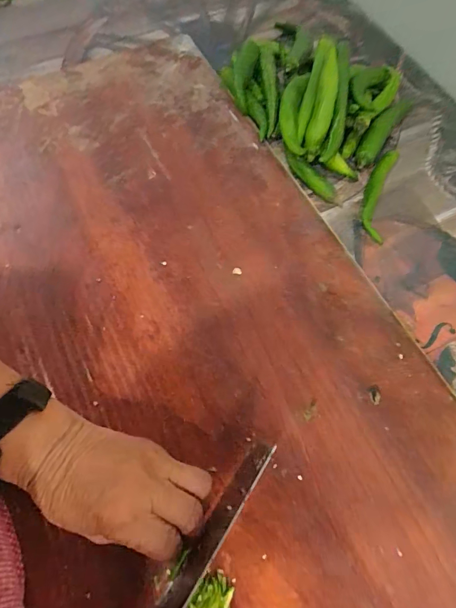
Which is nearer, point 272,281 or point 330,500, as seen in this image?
point 330,500

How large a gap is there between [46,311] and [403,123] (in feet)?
1.670

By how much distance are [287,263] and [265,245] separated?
33 millimetres

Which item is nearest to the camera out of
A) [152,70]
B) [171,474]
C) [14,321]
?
[171,474]

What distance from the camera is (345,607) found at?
0.278 meters

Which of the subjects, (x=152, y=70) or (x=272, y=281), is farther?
(x=152, y=70)

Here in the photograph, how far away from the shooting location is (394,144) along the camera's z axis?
19.81 inches

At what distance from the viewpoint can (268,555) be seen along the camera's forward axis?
291 mm

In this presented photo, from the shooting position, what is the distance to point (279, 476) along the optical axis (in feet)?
1.038

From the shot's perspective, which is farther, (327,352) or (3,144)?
(3,144)

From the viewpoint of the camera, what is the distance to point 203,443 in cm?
32.7

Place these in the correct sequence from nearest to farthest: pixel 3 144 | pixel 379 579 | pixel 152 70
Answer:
1. pixel 379 579
2. pixel 3 144
3. pixel 152 70

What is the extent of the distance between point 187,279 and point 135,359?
0.098m

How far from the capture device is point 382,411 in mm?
341

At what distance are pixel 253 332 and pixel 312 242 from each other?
0.123 meters

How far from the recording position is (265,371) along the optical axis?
1.173 ft

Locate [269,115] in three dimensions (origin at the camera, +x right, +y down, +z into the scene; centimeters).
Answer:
(5.4, -24.4, 49.1)

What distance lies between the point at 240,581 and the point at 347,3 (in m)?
0.858

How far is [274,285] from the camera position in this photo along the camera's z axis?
0.391m

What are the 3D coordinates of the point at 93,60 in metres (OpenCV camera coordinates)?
(-0.191, -0.346, 0.540)

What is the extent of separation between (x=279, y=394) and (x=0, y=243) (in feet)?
1.080

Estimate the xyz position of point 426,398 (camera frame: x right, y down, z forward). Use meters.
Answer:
(0.181, 0.087, 0.348)

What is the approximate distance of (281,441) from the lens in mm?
328
